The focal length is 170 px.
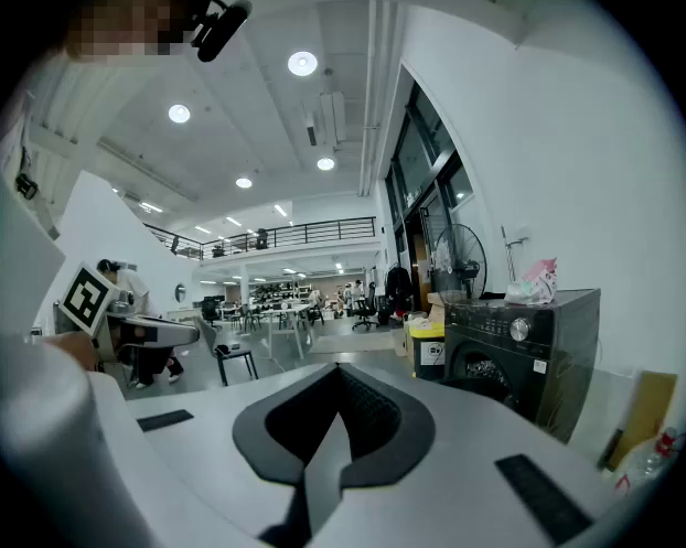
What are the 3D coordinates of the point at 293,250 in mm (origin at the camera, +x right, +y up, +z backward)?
(-1779, 849, -5878)

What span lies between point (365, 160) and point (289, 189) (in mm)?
2823

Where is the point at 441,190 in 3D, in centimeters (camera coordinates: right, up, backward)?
(155.1, 133.2, -226.5)

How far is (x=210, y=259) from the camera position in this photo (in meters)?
5.428

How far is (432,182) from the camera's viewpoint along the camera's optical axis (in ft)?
7.812

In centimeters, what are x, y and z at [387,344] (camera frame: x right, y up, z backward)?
(75.7, -118.5, -261.4)

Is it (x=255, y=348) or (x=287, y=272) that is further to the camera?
(x=287, y=272)

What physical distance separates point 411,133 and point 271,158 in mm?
4064

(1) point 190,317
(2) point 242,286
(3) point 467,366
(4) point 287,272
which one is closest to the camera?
(3) point 467,366

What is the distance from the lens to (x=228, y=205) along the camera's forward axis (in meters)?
5.415

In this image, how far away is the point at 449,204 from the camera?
223.8cm

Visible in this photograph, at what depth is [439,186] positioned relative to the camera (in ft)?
7.439

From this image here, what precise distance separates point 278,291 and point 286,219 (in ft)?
9.028

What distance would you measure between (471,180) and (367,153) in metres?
3.942

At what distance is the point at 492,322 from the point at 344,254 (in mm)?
5710

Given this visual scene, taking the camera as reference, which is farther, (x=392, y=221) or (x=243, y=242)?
(x=243, y=242)

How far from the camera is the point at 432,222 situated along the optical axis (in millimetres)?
2801

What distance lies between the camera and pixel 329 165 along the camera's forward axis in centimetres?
478.7

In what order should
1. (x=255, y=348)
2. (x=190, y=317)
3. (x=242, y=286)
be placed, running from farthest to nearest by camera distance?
(x=242, y=286), (x=190, y=317), (x=255, y=348)

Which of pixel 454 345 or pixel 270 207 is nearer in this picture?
pixel 454 345

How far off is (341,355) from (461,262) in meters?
1.983

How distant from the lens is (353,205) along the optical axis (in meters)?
6.128

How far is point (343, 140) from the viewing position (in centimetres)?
410.0
